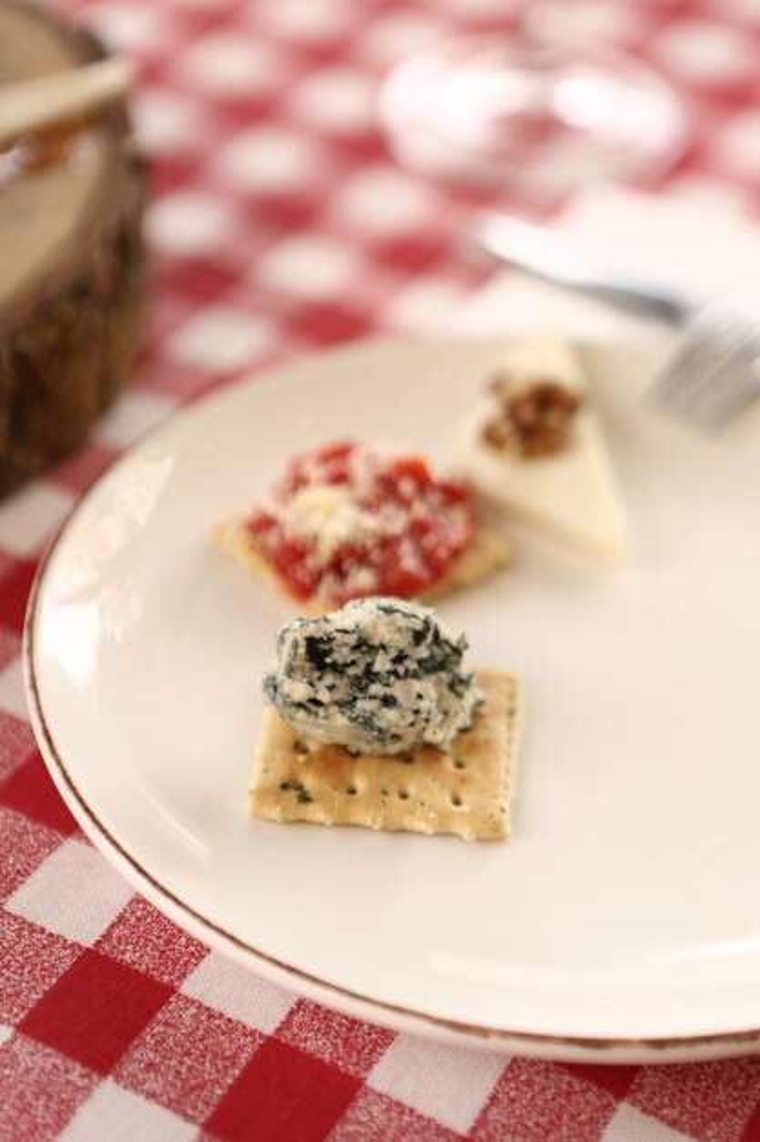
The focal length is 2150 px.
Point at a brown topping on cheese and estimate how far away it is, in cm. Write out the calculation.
Pixel: (531, 416)
Opposite edges: (483, 425), (578, 407)
Apparent span = √((578 - 483)² + (425 - 407)²) = 97 px
True span ≈ 2.3 cm
Depth = focal length × true span / apparent span = 2150 × 2.3 / 97 = 51.0 cm
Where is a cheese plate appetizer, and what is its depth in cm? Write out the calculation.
Pixel: (361, 531)
Opposite edges: (215, 528), (503, 539)
Apparent span = √((503 - 215)² + (539 - 528)²) = 288 px
True span ≈ 6.5 cm
Depth = focal length × true span / apparent span = 2150 × 6.5 / 288 = 48.5 cm
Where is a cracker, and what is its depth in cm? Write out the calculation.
Pixel: (449, 582)
Opposite edges: (212, 539), (507, 564)
Apparent span = √((507 - 212)² + (564 - 539)²) = 296 px
True span ≈ 6.7 cm
Depth = focal length × true span / apparent span = 2150 × 6.7 / 296 = 48.7 cm
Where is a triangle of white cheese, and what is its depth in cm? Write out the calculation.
Pixel: (558, 475)
Opposite edges: (511, 352), (596, 557)
Apparent span = √((596 - 511)² + (557 - 352)²) = 222 px
True span ≈ 5.2 cm
Depth = focal length × true span / apparent span = 2150 × 5.2 / 222 = 50.4 cm
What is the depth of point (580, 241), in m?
0.62
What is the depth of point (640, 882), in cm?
41.5
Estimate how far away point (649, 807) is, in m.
0.43
